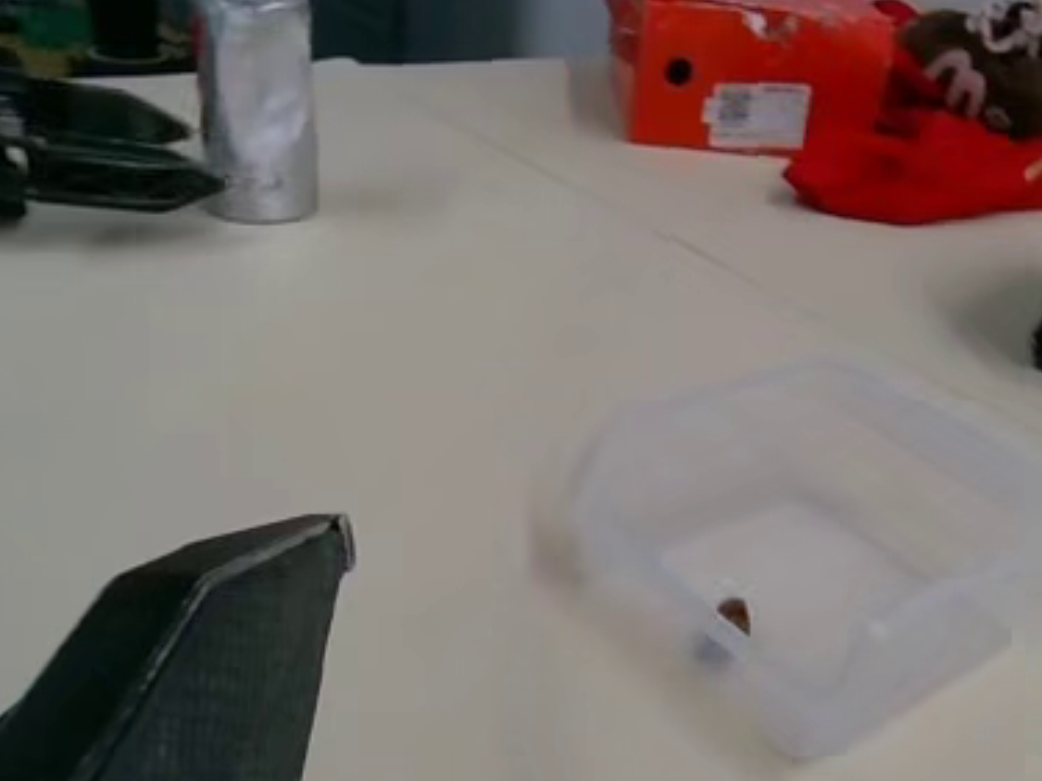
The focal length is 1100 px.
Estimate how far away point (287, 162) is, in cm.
49.2
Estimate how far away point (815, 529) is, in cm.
34.1
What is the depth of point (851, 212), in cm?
63.3
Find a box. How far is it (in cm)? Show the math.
Pixel: (740, 48)
Endpoints: (612, 40), (888, 66)
Span in the image = sqrt((888 - 612)^2 + (66 - 40)^2) = 277 px
Actual span ≈ 17.7 cm
Distance from the camera = focal length * actual span / span in the image = 1100 * 17.7 / 277 = 70.3 cm
